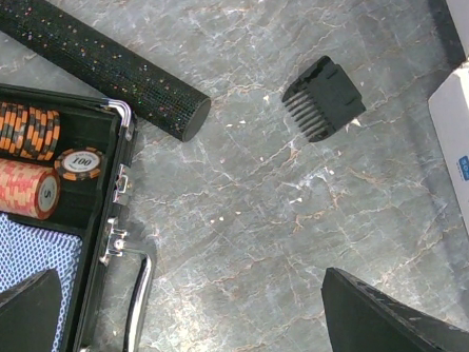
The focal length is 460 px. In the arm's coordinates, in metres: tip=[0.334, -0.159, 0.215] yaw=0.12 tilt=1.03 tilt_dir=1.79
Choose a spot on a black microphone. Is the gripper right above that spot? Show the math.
Black microphone: pixel (91, 50)
Where the gripper would land: (235, 285)
Offset right in the image ≈ -0.103 m
Offset up in the image ≈ 0.175 m
Image right, in the arm's axes = (cos(yaw), sin(yaw)) = (cos(0.12), sin(0.12)) = (0.993, 0.120)
Image up, in the arm's axes = (-sin(yaw), cos(yaw)) = (-0.120, 0.993)
Move = offset right × image right + offset up × image up = -0.103 × (0.993, 0.120) + 0.175 × (-0.120, 0.993) = (-0.123, 0.161) m
Goal = tip + move = (0.334, -0.159) + (-0.123, 0.161) = (0.211, 0.002) m
Length of the move = √((-0.123)² + 0.161²) = 0.203 m
Lined up (within 0.02 m)? 0.203 ≥ 0.02, so no
